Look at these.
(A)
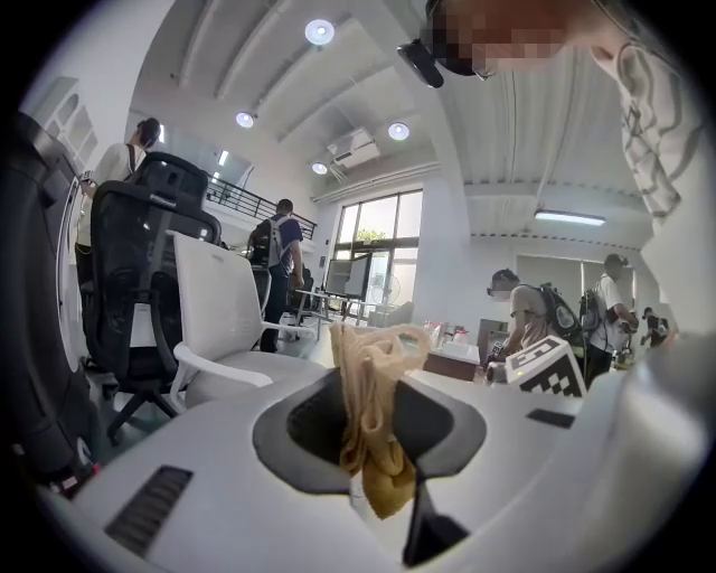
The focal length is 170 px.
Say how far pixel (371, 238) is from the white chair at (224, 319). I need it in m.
5.35 meters
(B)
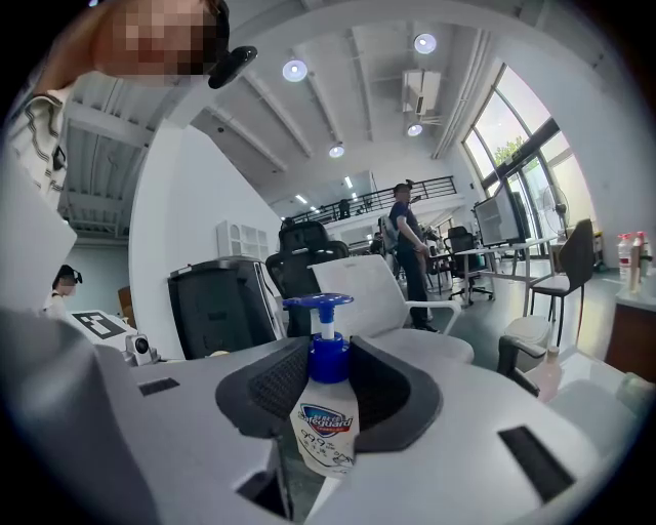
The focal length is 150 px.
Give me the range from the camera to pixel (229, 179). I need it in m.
2.43 meters
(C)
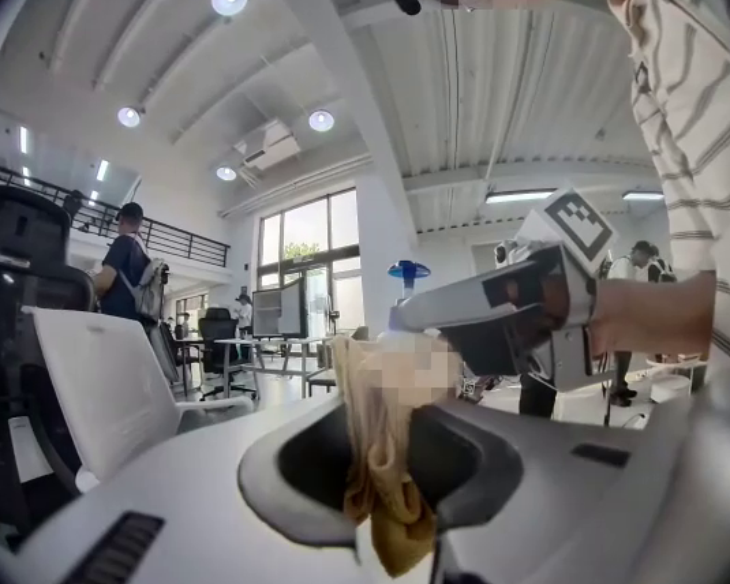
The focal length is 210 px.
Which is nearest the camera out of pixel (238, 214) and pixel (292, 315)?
pixel (292, 315)
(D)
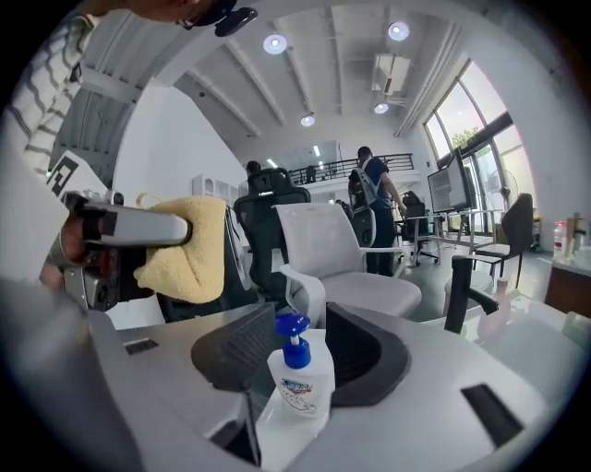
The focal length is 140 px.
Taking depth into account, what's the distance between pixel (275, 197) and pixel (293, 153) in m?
5.90 meters
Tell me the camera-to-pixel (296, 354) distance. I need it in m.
0.13 meters
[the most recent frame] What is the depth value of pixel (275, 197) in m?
0.83 meters
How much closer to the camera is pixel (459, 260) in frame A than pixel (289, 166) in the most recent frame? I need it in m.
2.20 meters
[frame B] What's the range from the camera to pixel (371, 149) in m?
5.30 meters
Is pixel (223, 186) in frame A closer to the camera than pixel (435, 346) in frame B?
no
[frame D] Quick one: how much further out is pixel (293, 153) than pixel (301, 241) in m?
4.96 meters
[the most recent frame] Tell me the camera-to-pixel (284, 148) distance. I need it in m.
5.53 meters
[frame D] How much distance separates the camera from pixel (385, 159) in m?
4.82 meters
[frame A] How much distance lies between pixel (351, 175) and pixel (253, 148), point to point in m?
3.51 meters
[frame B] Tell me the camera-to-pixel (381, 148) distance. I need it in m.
5.22 meters
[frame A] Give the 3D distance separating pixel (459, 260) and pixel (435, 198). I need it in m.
1.83 meters
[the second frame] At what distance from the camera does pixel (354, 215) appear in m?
5.82 meters
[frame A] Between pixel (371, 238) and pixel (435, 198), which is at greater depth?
pixel (371, 238)
